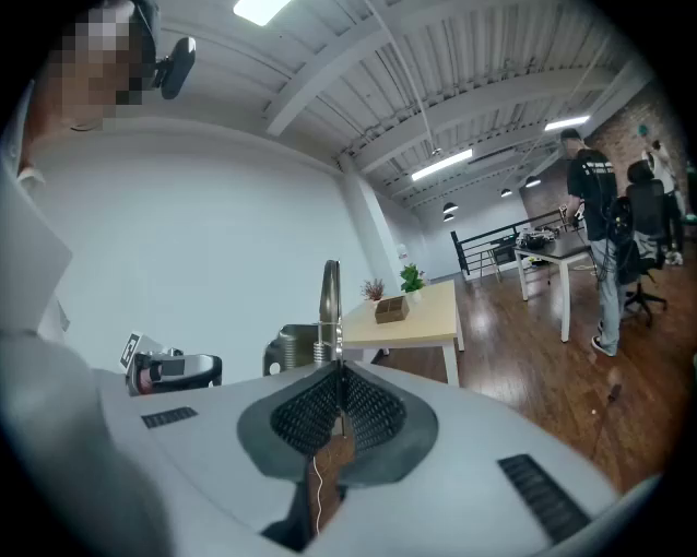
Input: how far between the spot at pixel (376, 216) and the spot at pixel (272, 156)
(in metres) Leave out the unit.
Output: 1.552
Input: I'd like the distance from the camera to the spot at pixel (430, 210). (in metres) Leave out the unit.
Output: 4.807
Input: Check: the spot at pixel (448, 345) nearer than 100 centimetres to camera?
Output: Yes.
